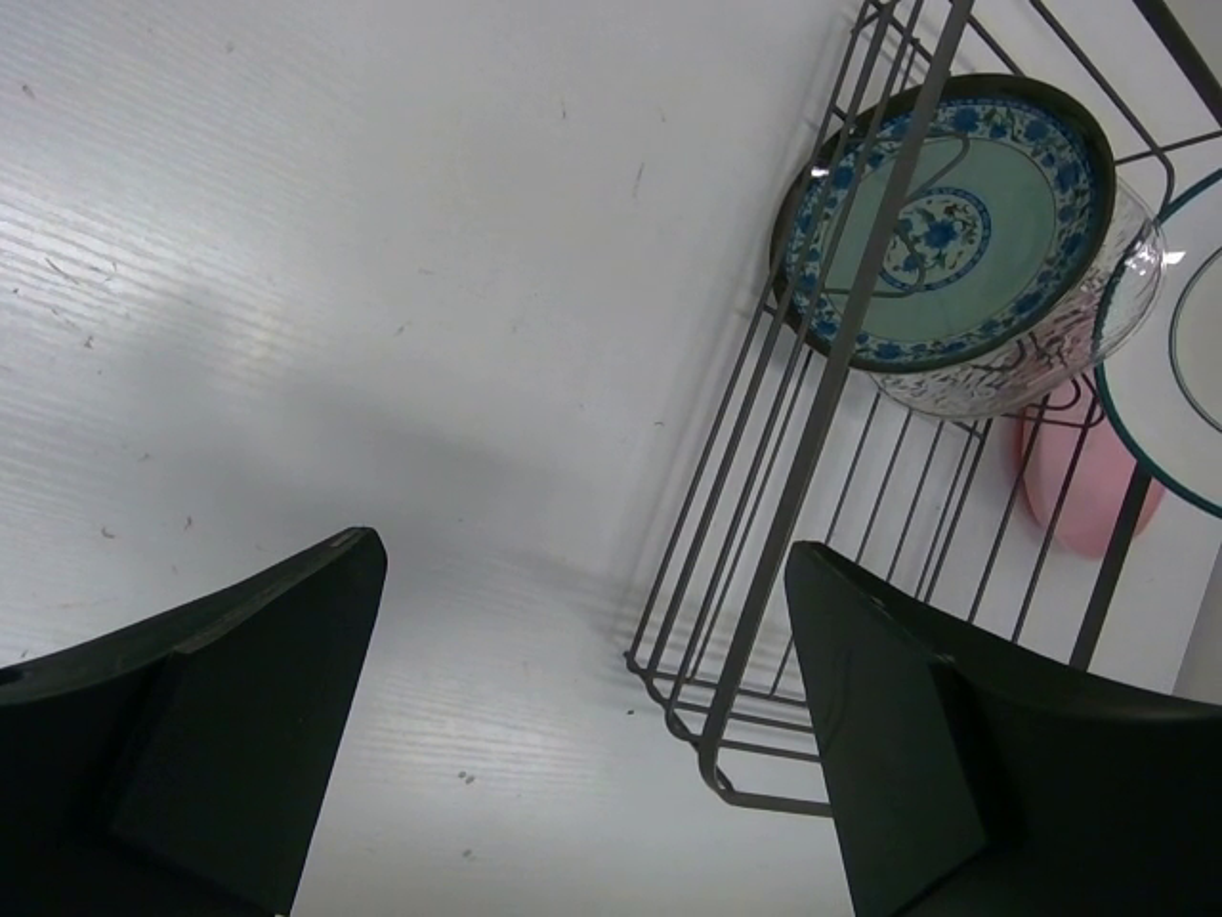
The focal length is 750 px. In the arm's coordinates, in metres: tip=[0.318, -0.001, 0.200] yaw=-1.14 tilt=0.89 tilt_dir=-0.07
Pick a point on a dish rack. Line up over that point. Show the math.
Dish rack: pixel (909, 501)
Where the gripper would land: (366, 453)
Offset right in the image: about 0.340 m
Offset up in the image: about -0.048 m
Image right, in the arm's axes = (cos(yaw), sin(yaw)) = (cos(-1.14), sin(-1.14)) = (0.418, -0.909)
Image up, in the arm's axes = (-sin(yaw), cos(yaw)) = (0.909, 0.418)
Move = offset right * image right + offset up * image up = 0.340 * (0.418, -0.909) + (-0.048) * (0.909, 0.418) = (0.098, -0.329) m
Goal = tip + move = (0.318, -0.001) + (0.098, -0.329) = (0.416, -0.330) m
Length of the move = sqrt(0.098^2 + (-0.329)^2) = 0.343 m
Lined up before the move (within 0.02 m)? 0.343 >= 0.02, so no
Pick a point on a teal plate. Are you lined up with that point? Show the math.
Teal plate: pixel (1007, 211)
Where the gripper would land: (366, 453)
Offset right in the image: about 0.260 m
Offset up in the image: about 0.107 m
Image right, in the arm's axes = (cos(yaw), sin(yaw)) = (cos(-1.14), sin(-1.14)) = (0.418, -0.909)
Image up, in the arm's axes = (-sin(yaw), cos(yaw)) = (0.909, 0.418)
Move = offset right * image right + offset up * image up = 0.260 * (0.418, -0.909) + 0.107 * (0.909, 0.418) = (0.206, -0.192) m
Goal = tip + move = (0.318, -0.001) + (0.206, -0.192) = (0.524, -0.193) m
Length of the move = sqrt(0.206^2 + (-0.192)^2) = 0.282 m
Lined up (within 0.02 m)? 0.282 >= 0.02, so no
